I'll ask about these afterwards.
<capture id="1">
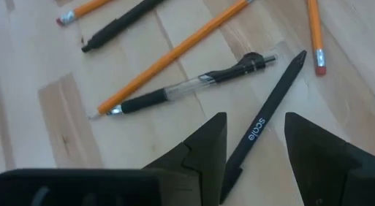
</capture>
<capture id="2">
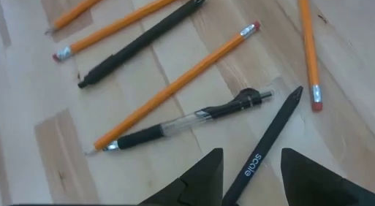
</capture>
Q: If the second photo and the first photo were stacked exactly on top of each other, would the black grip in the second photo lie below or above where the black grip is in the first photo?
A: below
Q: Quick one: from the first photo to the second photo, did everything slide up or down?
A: down
